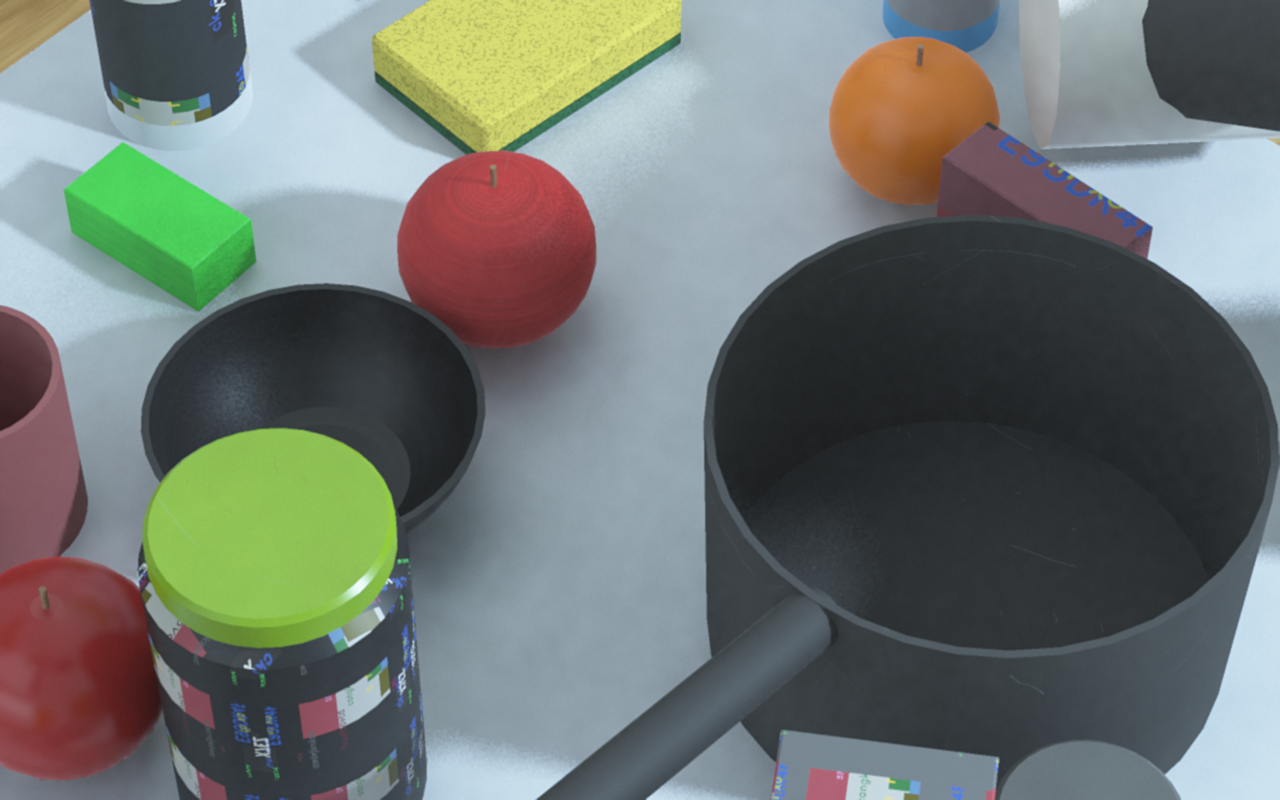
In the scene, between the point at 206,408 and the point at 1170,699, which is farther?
the point at 206,408

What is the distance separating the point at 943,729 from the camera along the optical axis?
1.14m

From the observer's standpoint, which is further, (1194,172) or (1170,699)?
(1194,172)

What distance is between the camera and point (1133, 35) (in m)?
1.31

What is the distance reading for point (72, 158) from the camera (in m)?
1.41

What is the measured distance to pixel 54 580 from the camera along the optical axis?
1.17m

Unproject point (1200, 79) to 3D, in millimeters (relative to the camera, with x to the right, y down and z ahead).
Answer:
(215, -123, 1281)

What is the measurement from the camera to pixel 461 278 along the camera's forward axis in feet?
4.23

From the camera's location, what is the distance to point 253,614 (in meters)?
1.06

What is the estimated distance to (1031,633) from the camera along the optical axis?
4.079 ft

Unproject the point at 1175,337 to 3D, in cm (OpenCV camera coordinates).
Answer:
(19.6, -2.3, 122.3)

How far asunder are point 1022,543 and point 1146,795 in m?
0.20

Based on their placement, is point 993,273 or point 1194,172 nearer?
point 993,273

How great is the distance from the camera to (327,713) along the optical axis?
1.10 metres

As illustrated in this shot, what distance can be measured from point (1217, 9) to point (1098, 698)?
0.29 metres

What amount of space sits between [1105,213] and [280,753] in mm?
396

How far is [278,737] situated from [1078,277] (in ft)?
1.14
